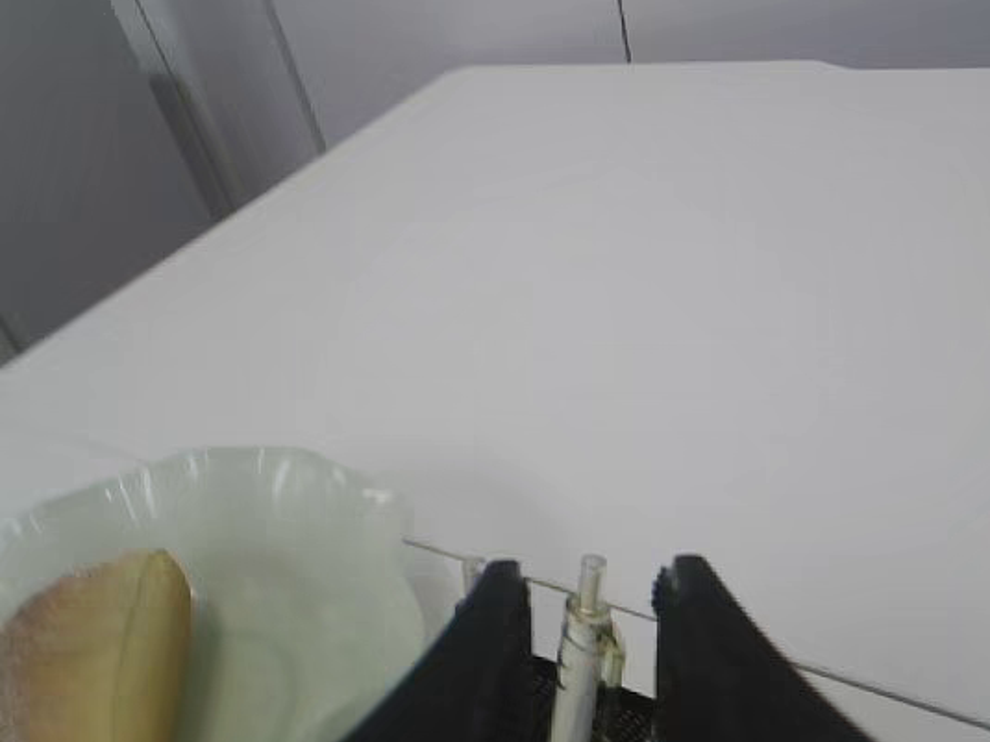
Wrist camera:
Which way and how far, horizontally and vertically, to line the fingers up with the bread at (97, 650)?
left: 0.174 m, then down: 0.148 m
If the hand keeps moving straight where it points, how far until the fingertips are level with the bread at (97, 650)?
roughly 0.168 m
